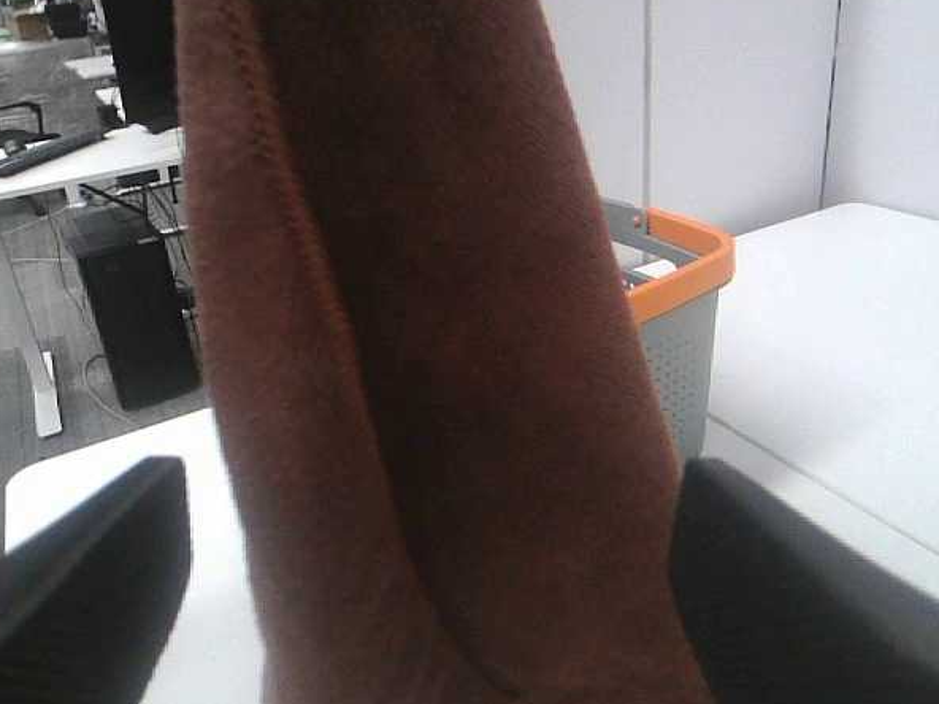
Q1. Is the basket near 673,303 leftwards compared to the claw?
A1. nope

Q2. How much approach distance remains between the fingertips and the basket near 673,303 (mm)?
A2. Close to 308 millimeters.

